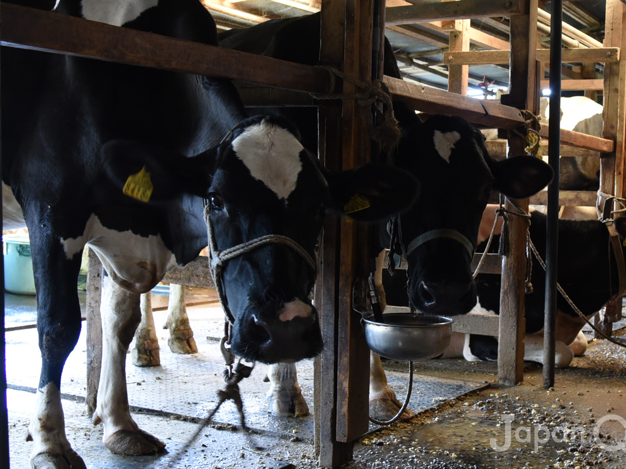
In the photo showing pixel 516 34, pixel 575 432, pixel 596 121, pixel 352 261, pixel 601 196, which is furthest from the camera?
pixel 596 121

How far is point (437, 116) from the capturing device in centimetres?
342

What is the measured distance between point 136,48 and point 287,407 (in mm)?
2129

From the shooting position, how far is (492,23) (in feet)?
26.1

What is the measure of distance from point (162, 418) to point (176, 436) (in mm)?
327

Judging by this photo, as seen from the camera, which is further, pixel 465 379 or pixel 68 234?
pixel 465 379

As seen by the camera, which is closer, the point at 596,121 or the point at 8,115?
the point at 8,115

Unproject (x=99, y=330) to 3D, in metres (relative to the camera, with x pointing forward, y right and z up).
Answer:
(3.85, -1.16, -0.53)

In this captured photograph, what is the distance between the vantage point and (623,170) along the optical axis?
5.96m

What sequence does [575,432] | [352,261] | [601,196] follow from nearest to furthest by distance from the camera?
[352,261] < [575,432] < [601,196]

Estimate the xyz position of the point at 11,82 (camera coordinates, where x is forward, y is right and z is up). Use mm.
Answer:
(3050, -1293, 653)

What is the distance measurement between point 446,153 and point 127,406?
1.89 metres

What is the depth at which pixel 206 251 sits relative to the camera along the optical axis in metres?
6.97

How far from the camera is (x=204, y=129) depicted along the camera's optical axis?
2895 millimetres

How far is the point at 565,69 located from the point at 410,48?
8.44 feet

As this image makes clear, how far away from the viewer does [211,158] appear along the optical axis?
97.8 inches

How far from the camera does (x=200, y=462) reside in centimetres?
286

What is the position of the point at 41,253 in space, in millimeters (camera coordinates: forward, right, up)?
(2765, -1055, -74)

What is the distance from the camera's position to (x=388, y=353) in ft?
8.55

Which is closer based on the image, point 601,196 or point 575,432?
point 575,432

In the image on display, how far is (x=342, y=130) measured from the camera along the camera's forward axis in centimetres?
278

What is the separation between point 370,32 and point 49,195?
56.9 inches

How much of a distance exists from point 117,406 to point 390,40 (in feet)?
21.5
